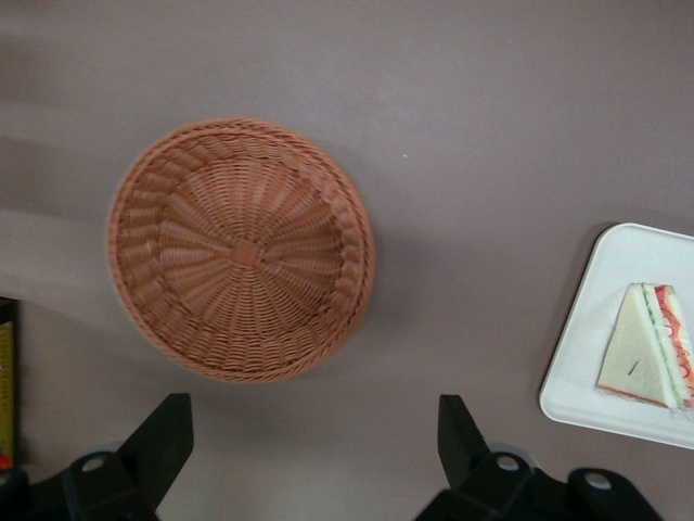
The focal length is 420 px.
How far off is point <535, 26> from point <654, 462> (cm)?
57.5 cm
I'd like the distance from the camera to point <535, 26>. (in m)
0.441 m
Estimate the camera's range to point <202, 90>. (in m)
0.463 m
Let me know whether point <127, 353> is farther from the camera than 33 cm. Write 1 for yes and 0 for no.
1
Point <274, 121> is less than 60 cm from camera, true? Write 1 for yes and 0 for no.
1
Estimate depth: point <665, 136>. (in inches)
18.3 in
